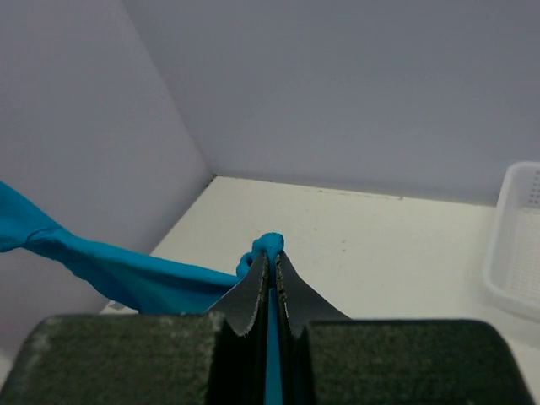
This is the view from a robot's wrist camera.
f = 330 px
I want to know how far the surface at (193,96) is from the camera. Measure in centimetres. 101.3
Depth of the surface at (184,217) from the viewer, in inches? 43.3
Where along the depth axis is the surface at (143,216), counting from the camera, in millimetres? 1033
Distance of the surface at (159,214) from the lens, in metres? 1.083
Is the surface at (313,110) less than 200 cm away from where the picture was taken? yep
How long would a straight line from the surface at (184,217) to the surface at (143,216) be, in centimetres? 12.8
